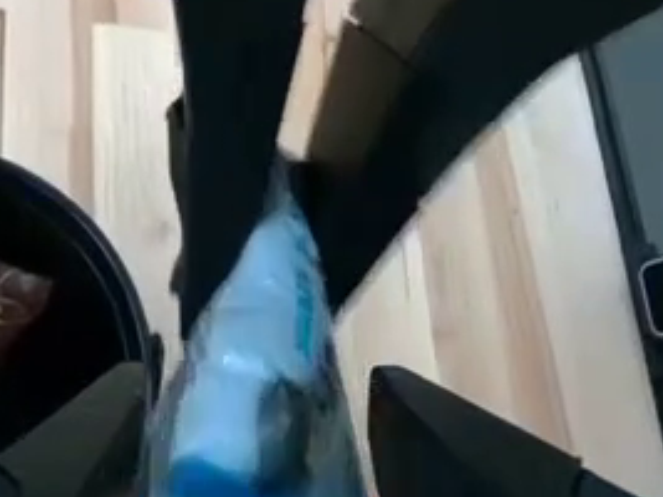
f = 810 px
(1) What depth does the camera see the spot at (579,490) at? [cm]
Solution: 7.5 cm
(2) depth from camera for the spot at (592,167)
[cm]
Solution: 52.7 cm
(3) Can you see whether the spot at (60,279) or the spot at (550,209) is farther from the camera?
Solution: The spot at (550,209)
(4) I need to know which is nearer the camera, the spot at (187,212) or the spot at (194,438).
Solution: The spot at (194,438)
